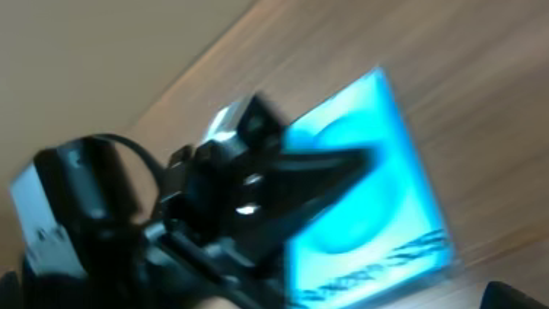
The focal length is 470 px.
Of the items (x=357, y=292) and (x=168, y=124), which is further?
(x=168, y=124)

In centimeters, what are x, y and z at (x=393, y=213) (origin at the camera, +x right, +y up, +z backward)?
(5.1, -2.5, -20.8)

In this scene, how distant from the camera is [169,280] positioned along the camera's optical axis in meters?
0.265

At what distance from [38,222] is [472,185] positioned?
35.1 centimetres

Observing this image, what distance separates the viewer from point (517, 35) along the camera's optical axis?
41.7 centimetres

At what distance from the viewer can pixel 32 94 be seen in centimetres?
61.8

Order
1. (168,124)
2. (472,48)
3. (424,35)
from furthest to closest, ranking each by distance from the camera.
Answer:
1. (168,124)
2. (424,35)
3. (472,48)

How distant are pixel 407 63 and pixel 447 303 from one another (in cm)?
22.9

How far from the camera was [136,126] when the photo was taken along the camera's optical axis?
75.1 centimetres

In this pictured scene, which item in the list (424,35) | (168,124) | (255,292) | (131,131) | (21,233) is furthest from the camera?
(21,233)

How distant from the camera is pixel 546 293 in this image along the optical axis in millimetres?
385

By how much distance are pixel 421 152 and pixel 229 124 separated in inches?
8.75

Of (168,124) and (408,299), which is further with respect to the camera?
(168,124)

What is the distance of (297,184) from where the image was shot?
0.767 feet

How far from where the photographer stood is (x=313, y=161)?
0.779ft

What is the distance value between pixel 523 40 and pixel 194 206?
1.097 ft

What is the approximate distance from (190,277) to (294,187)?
3.14 inches

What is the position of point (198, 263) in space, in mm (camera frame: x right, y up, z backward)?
(-39, -56, -244)

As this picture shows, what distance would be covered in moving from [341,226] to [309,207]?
17mm

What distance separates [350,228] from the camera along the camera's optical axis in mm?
219

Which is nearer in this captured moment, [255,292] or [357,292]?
[357,292]

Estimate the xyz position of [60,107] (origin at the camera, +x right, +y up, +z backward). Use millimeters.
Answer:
(-309, 68, -664)

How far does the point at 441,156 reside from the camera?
0.447m
